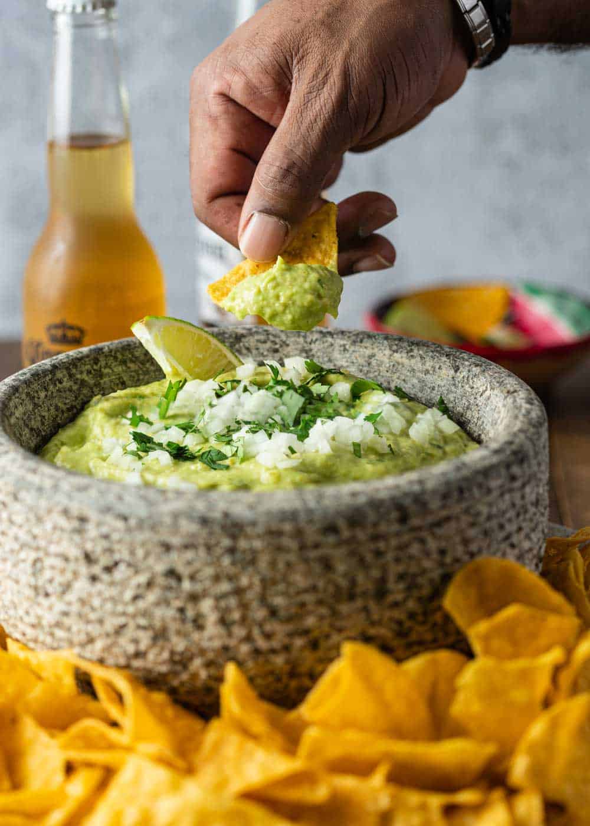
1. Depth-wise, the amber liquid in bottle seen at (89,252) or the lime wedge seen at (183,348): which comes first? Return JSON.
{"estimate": "lime wedge"}
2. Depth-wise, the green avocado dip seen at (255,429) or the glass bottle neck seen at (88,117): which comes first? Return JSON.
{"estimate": "green avocado dip"}
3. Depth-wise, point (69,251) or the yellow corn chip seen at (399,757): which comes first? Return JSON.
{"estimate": "yellow corn chip seen at (399,757)"}
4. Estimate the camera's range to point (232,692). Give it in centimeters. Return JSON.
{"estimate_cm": 42.8}
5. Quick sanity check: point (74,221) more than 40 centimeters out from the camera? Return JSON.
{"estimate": true}
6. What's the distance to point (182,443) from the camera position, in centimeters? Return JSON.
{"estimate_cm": 51.0}
